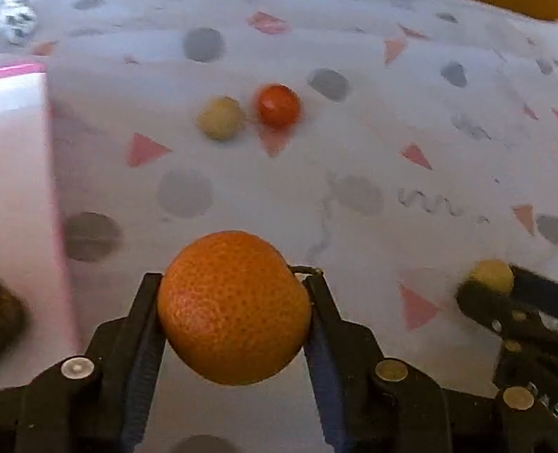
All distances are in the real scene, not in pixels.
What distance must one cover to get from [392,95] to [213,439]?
0.282 m

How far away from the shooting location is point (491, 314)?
19.2cm

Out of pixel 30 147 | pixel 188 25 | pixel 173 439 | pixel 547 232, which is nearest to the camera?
pixel 173 439

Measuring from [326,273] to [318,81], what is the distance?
0.548 ft

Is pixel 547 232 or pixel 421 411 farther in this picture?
pixel 547 232

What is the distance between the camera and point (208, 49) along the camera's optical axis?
0.300 meters

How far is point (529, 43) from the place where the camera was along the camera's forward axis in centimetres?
47.7

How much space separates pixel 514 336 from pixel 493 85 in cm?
30.2

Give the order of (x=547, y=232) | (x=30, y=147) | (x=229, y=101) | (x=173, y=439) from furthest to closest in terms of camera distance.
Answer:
(x=547, y=232)
(x=229, y=101)
(x=30, y=147)
(x=173, y=439)

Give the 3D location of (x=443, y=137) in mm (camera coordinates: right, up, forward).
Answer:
(128, 65, 312)

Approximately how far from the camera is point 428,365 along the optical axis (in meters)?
0.194

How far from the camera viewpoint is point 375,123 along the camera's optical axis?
30.3cm

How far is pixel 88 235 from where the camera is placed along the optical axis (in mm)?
194

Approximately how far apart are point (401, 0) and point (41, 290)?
471 millimetres

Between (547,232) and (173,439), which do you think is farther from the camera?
(547,232)

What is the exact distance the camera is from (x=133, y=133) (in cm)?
24.2

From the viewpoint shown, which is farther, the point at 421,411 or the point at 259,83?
the point at 259,83

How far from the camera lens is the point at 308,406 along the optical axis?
0.558 feet

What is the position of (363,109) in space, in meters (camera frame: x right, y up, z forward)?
(0.064, 0.085, 0.310)

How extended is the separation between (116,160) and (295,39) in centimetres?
17.5

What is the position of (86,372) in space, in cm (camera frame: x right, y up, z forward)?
(-3.7, -3.0, 7.7)

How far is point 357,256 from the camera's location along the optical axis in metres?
0.226

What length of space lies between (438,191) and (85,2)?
0.339 metres
